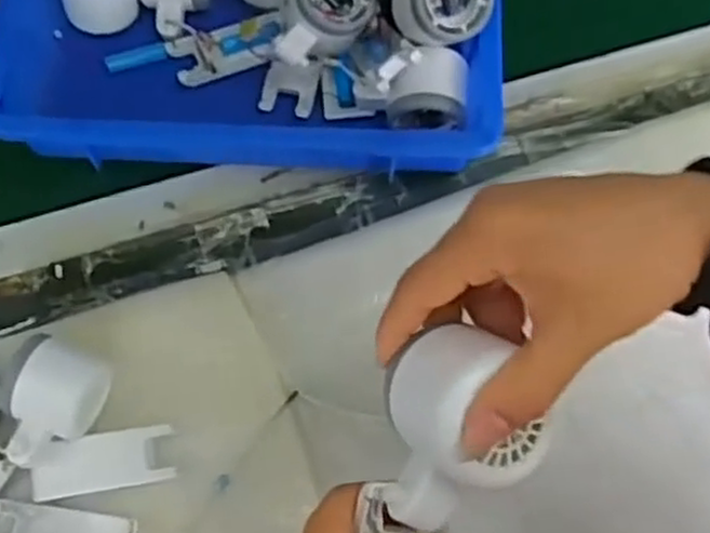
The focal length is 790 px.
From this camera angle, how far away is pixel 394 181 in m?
0.605

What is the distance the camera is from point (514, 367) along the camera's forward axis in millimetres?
290

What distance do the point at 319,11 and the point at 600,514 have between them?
1.316 feet

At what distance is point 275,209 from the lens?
0.603m

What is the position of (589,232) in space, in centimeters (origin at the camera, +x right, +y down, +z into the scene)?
(8.3, -1.2, 28.6)

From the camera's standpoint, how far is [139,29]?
2.066ft

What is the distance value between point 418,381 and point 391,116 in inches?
12.52

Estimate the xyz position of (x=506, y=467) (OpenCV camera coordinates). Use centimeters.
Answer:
(5.8, 7.8, 30.5)

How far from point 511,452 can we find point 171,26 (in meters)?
0.455

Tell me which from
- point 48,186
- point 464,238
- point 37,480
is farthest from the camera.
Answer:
point 48,186

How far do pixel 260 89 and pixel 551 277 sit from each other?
389 mm

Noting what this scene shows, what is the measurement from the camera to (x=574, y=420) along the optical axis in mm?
554

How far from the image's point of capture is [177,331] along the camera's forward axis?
54.7 cm

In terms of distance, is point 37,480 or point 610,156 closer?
point 37,480

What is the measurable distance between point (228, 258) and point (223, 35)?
183 millimetres

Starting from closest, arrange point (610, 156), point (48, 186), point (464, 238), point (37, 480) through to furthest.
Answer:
1. point (464, 238)
2. point (37, 480)
3. point (610, 156)
4. point (48, 186)

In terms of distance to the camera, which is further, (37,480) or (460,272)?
(37,480)

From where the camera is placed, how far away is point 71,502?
513 mm

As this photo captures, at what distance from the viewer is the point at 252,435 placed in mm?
536

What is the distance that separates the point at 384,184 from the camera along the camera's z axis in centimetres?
60.4

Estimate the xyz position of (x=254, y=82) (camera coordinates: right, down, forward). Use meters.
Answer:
(-0.080, -0.144, 0.621)

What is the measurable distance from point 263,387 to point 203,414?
45 mm
